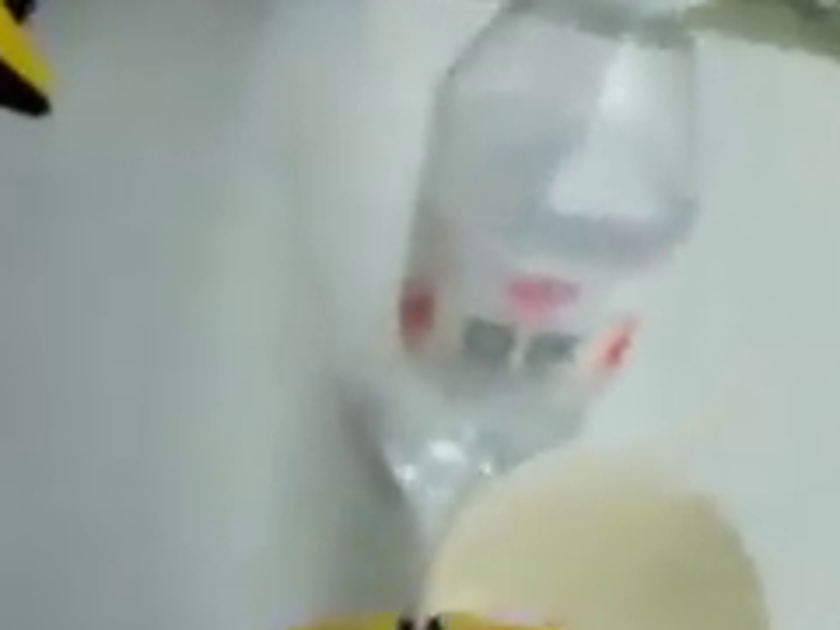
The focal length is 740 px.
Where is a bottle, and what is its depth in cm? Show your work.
Position in the image: (537, 253)
Opposite edges: (421, 167), (697, 215)
Span in pixels = √((697 − 421)² + (215 − 167)²) = 280 px
True span ≈ 5.5 cm
Distance = focal length × true span ÷ span in pixels = 740 × 5.5 ÷ 280 = 14.5 cm
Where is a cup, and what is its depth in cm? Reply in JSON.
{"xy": [617, 600], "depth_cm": 13.1}
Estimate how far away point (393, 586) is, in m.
0.20
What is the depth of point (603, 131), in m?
0.12
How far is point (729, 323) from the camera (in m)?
0.29
